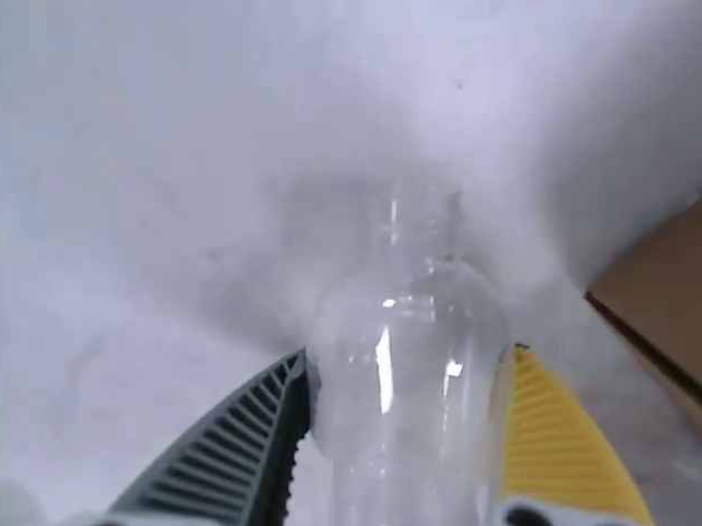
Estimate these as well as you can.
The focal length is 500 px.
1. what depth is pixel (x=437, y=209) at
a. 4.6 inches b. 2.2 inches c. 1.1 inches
a. 4.6 inches
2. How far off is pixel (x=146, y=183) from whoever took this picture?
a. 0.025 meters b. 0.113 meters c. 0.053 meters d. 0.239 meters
b. 0.113 meters
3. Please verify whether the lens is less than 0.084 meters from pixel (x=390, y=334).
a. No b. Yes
a. No
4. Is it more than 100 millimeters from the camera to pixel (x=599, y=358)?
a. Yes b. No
a. Yes
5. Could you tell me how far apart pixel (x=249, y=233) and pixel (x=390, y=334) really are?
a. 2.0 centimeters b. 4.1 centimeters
b. 4.1 centimeters
